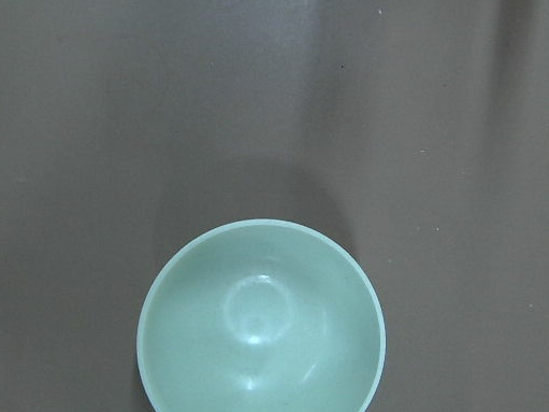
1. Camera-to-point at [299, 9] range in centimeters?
32.4 cm
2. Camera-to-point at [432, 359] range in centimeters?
34.1 cm
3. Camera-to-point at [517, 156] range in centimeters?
34.1 cm
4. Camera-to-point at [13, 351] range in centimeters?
31.5 cm
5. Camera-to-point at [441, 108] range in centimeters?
33.5 cm
